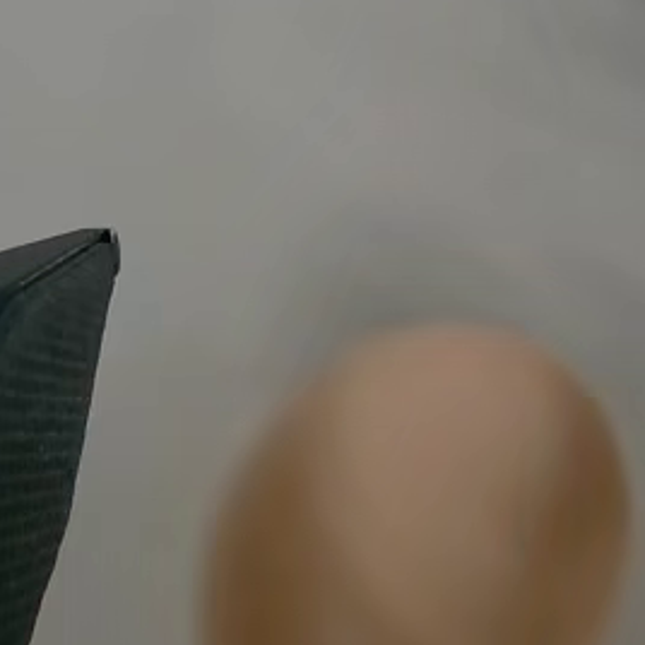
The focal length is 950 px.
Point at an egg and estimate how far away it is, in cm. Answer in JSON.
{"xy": [422, 542], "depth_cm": 8.5}
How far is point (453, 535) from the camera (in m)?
0.086
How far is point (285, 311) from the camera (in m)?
0.123
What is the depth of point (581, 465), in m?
0.095
